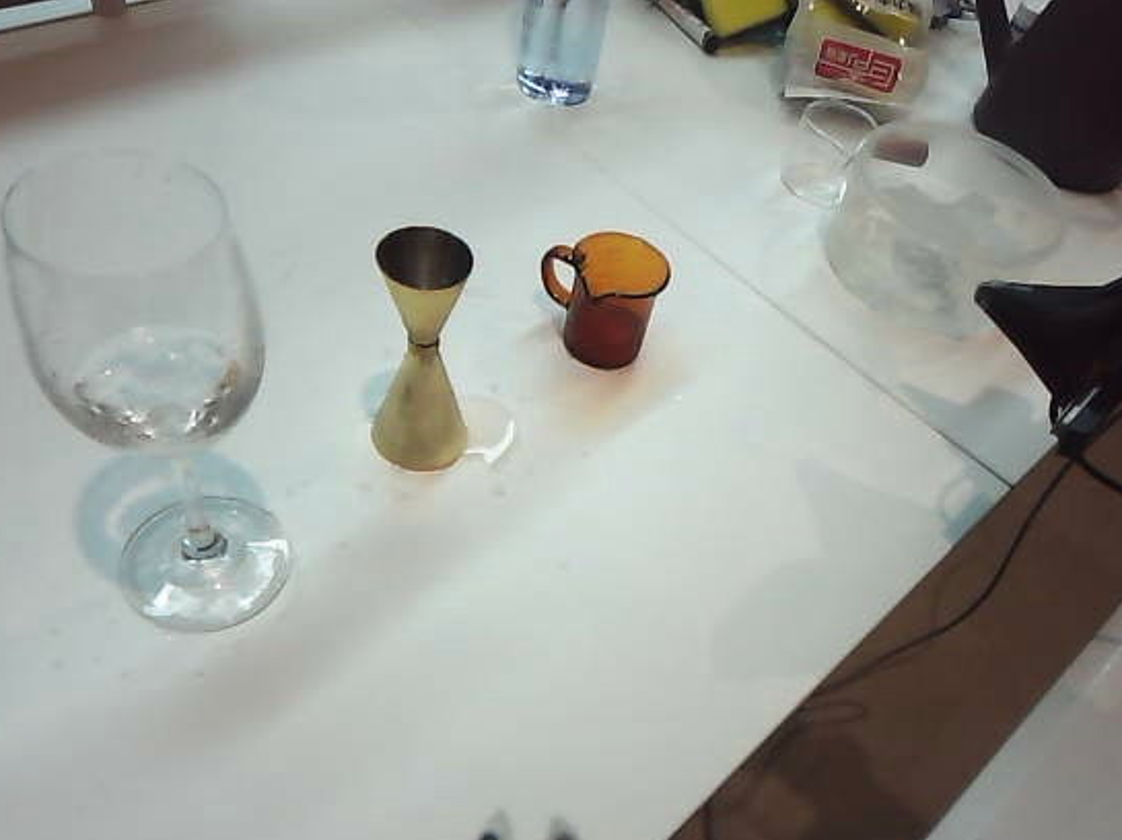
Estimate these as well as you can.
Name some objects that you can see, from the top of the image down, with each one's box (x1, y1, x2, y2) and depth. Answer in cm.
- small clear glass cup: [780, 99, 877, 208]; 77.5 cm
- clear plastic bowl: [826, 121, 1064, 336]; 66.8 cm
- clear wine glass: [2, 150, 290, 630]; 29.4 cm
- gold jigger: [371, 226, 474, 471]; 48.4 cm
- amber glass pitcher: [541, 231, 671, 369]; 54.7 cm

